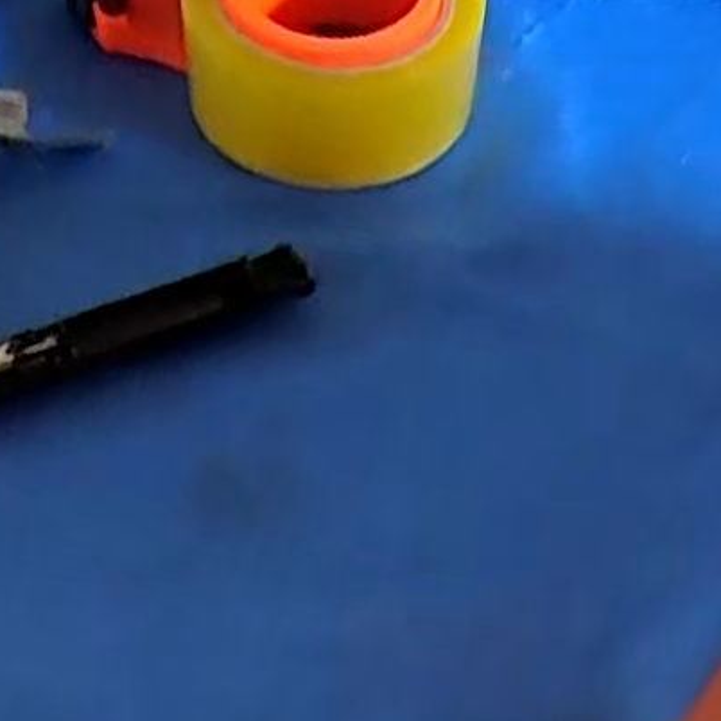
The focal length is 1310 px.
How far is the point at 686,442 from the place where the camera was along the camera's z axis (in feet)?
1.31

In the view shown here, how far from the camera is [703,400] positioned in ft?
1.35

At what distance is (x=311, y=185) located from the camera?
45.5 centimetres

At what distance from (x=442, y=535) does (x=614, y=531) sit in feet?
0.17

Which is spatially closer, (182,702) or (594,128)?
(182,702)

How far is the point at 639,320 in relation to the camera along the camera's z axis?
43.2cm

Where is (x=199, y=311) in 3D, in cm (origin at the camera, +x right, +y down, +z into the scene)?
(-5.0, -1.5, 40.7)

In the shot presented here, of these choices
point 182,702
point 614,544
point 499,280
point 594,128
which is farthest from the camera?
point 594,128

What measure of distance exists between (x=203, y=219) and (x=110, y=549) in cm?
14.2

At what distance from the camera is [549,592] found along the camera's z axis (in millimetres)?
371

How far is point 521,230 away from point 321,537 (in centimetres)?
13.5

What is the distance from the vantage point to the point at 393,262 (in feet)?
1.40

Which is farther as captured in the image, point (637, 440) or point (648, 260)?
point (648, 260)

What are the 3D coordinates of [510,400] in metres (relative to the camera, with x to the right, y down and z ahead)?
(0.046, 0.013, 0.405)

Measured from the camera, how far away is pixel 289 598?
1.172 feet

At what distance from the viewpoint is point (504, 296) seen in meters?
0.43

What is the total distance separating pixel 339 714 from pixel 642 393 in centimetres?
14.4

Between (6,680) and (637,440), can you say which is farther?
(637,440)

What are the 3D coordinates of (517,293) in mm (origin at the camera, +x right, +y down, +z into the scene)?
(52, -22, 432)

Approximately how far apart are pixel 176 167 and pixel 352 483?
14.6cm

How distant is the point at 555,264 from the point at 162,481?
0.15m

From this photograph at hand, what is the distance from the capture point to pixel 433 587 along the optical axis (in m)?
0.37

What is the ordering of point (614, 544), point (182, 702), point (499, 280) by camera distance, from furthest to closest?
point (499, 280) → point (614, 544) → point (182, 702)
